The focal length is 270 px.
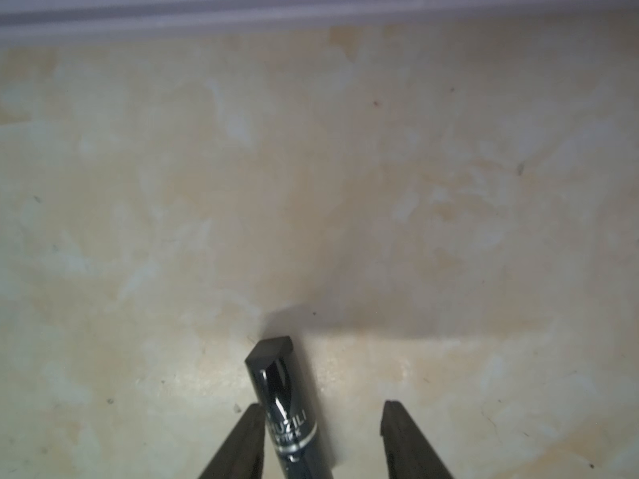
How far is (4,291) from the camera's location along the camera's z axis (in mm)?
115

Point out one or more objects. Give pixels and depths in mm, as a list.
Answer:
- desk [317,187]: 106 mm
- black lipstick [288,408]: 102 mm

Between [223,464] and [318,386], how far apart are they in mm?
61

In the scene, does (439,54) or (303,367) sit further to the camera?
(303,367)

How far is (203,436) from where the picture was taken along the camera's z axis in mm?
124

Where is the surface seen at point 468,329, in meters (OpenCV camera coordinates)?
(0.065, 0.037, 0.113)

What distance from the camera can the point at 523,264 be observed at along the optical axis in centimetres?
10.9

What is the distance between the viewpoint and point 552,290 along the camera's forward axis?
110 millimetres

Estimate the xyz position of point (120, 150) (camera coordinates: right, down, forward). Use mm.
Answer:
(-76, -31, 105)

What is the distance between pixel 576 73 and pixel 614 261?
0.231 ft

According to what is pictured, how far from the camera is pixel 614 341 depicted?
0.11m

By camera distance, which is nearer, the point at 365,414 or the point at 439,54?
the point at 439,54

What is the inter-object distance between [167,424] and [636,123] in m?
0.23

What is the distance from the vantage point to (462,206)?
106 mm

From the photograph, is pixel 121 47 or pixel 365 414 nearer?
pixel 121 47

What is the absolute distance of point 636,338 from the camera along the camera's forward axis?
112mm

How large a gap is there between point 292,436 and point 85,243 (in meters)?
0.11

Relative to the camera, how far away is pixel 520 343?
114 millimetres
